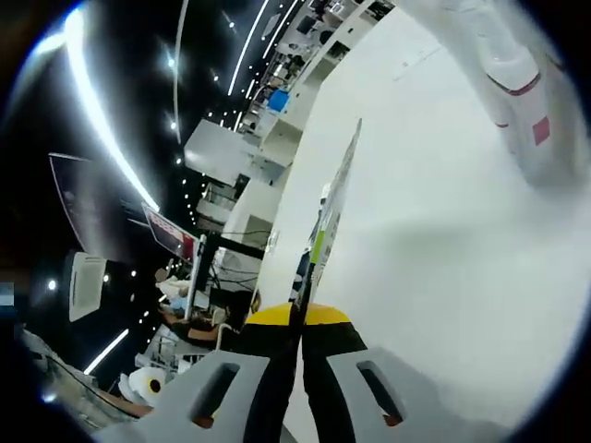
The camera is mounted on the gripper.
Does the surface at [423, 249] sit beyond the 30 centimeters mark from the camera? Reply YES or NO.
NO
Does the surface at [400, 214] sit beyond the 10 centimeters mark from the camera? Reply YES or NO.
YES
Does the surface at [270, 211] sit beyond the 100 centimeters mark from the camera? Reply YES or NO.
YES
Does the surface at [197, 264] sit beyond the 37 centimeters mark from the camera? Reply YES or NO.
YES
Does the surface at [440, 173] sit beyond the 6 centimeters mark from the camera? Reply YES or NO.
YES
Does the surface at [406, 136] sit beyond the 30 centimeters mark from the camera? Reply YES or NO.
NO
